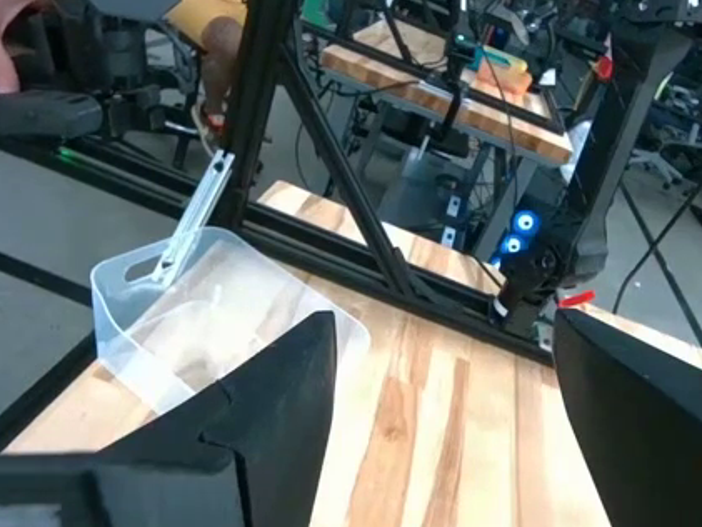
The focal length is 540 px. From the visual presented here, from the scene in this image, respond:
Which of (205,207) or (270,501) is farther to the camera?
(205,207)

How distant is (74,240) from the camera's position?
1896mm

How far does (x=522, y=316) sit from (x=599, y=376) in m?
0.556

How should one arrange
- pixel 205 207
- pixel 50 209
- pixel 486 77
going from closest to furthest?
pixel 205 207, pixel 486 77, pixel 50 209

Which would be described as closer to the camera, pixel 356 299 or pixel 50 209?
pixel 356 299

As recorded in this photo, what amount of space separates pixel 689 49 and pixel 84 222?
1.971 meters

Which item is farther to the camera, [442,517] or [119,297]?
[119,297]

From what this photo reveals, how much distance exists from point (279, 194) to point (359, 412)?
376mm

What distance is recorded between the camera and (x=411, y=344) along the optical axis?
1.941 ft

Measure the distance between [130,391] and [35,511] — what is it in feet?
1.448

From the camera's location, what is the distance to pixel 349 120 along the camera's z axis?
1.595 m

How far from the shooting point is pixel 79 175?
66.2 cm

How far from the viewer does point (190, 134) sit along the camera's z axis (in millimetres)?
2476

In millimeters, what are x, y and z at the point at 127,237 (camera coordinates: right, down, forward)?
(-782, -93, 1998)

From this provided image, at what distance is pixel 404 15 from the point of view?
86.93 inches

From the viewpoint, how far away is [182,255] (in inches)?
22.40

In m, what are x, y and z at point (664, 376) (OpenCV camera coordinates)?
(0.044, 0.016, 0.072)

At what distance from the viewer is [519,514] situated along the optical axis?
449 millimetres

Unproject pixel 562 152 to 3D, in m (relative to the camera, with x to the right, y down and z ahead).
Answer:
(0.608, -0.318, 1.496)

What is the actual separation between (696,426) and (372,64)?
1.622m

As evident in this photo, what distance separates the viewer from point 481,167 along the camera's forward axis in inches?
104.75

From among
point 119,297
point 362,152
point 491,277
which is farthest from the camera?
point 362,152

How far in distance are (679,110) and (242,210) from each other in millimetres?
4228
